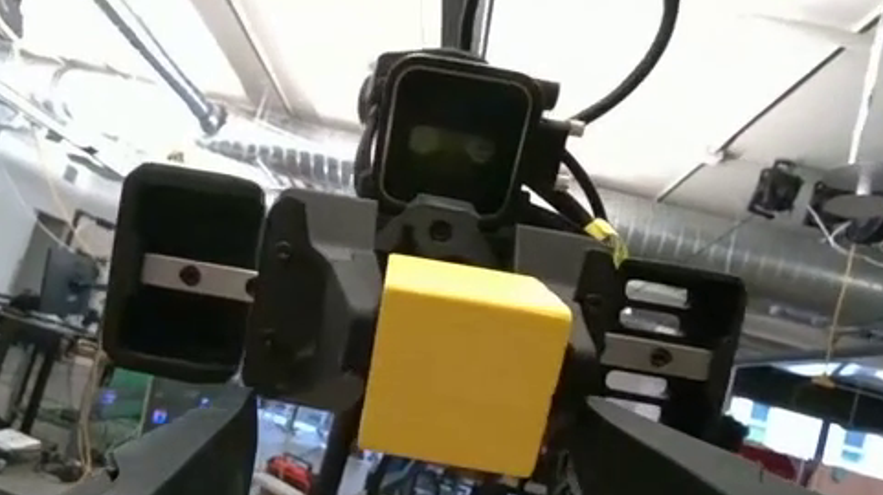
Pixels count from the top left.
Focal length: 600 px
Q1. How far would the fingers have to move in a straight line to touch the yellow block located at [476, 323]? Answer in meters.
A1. 0.026 meters.

